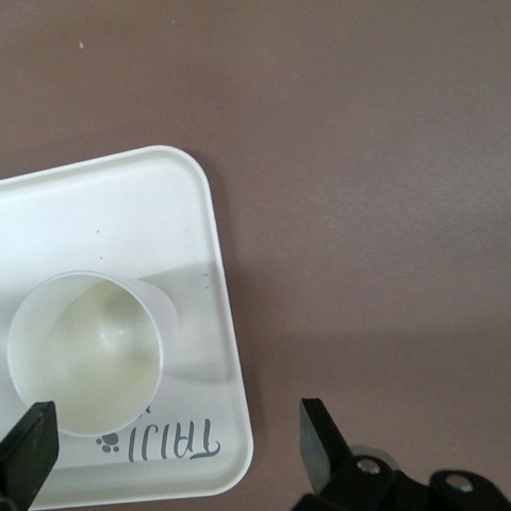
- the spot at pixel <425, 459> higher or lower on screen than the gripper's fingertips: lower
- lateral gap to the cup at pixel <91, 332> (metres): 0.066 left
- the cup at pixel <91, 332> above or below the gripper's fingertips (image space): above
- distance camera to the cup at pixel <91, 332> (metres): 0.278
